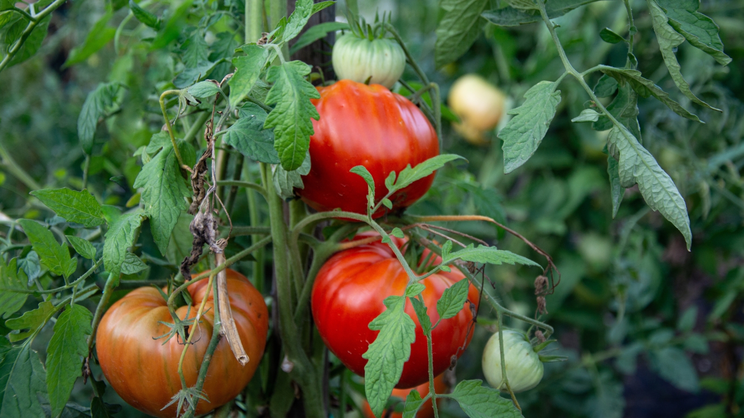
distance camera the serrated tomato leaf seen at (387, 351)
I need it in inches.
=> 12.5 in
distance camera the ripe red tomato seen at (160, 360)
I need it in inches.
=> 15.0 in
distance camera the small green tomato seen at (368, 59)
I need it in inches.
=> 16.7 in
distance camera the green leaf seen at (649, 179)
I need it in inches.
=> 13.6 in
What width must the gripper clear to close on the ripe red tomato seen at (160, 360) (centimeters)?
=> 10.3 cm
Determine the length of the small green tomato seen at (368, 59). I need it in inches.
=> 1.9 in
